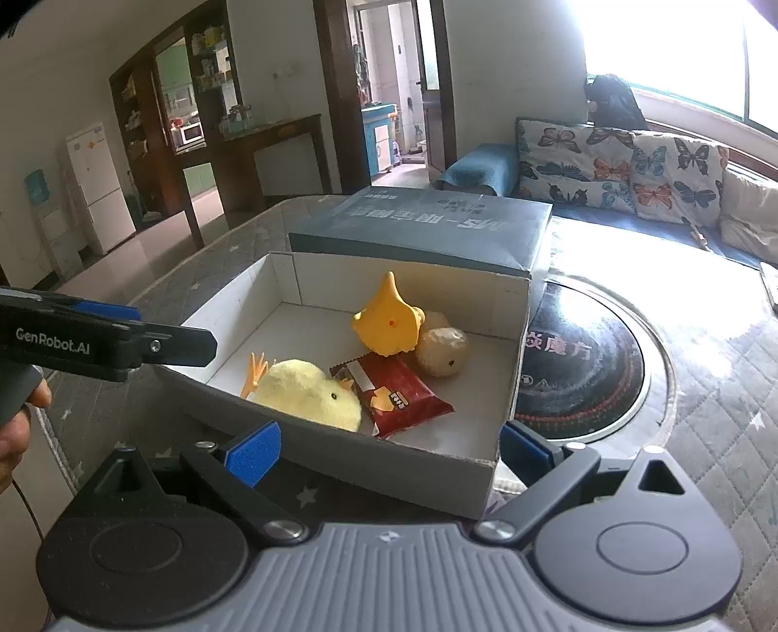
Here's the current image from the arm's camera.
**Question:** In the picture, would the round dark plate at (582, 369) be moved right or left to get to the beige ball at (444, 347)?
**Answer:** left

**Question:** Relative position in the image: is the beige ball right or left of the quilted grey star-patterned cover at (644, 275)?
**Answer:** left

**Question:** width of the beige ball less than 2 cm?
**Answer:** no

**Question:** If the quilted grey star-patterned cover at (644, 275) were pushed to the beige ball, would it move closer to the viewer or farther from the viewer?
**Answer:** closer

